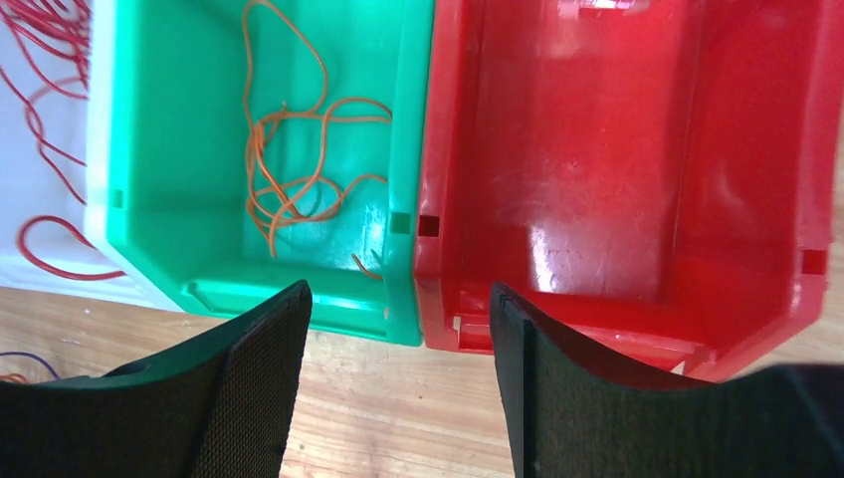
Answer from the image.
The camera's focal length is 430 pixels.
Operator question: is the red bin at pixel (631,123) to the gripper's left in this view? Yes or no?
no

How far does the TCP still need to travel forward to reach the level of the red bin at pixel (631,123)?
8.8cm

